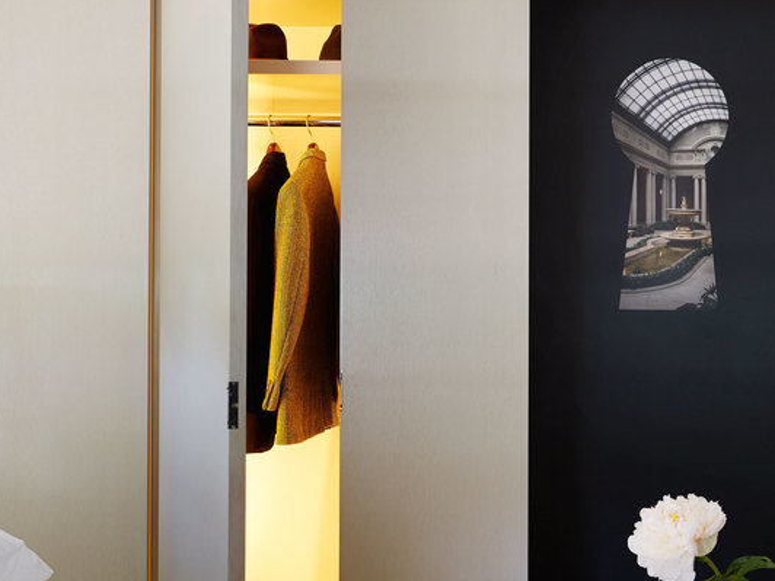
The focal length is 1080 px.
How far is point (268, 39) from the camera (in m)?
3.188
